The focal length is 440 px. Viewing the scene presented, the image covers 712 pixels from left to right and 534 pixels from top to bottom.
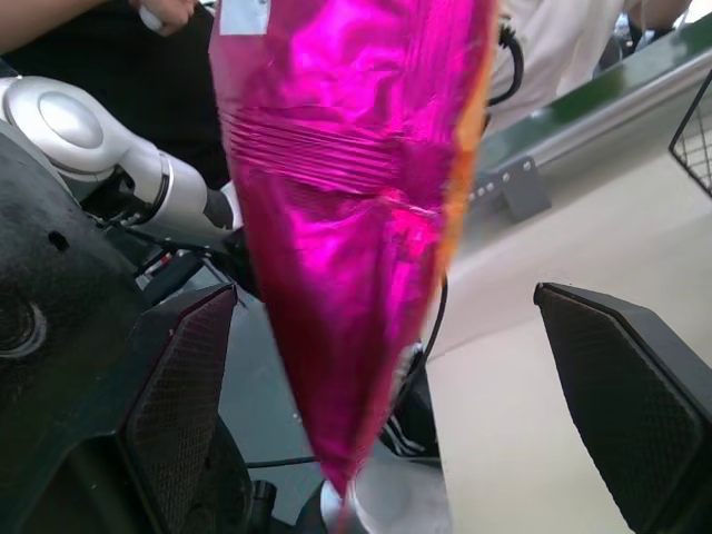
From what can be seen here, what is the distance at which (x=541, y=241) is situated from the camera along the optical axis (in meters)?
0.433

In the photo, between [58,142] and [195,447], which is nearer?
[195,447]

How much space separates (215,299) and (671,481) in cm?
8.3

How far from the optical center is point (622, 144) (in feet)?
1.558

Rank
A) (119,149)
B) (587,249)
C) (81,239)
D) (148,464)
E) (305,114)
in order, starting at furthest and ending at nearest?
1. (587,249)
2. (119,149)
3. (81,239)
4. (305,114)
5. (148,464)

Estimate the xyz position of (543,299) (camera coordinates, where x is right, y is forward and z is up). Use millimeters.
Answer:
(44, 101, -8)

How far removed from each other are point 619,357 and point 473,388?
29.1 cm

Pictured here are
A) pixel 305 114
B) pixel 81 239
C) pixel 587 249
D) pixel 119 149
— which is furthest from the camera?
pixel 587 249

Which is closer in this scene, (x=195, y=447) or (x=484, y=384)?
(x=195, y=447)

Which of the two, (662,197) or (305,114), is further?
(662,197)

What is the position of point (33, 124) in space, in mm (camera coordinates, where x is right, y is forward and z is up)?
(-187, 254, 83)

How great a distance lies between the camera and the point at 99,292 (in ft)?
0.719

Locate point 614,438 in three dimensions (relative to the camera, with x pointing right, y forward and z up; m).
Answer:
(0.045, 0.075, -0.030)

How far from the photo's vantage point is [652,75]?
415 mm

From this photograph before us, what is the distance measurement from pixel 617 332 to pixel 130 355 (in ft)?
0.263

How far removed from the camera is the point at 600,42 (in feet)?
2.720

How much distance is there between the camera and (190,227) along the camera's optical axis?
364 mm

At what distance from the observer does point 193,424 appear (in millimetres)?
77

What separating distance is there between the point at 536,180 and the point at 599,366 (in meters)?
0.423

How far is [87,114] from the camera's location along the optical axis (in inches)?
11.03

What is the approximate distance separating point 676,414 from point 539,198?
17.54 inches

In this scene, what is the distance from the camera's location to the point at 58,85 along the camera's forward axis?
277mm

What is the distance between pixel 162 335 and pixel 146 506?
2.5 centimetres
